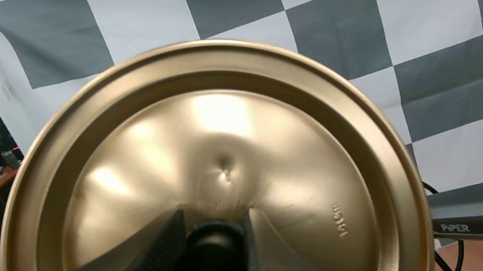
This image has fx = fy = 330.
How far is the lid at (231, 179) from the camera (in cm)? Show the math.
True size ~ 17.6 cm
Endpoints: (26, 157), (425, 201)
Size in the image = sqrt((425 - 26)**2 + (201 - 157)**2) = 401 px
Distance from the camera = focal length * true size / size in the image = 330 * 17.6 / 401 = 14.5 cm
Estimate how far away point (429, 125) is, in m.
0.633
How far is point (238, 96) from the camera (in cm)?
15.6
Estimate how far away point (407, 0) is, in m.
0.582
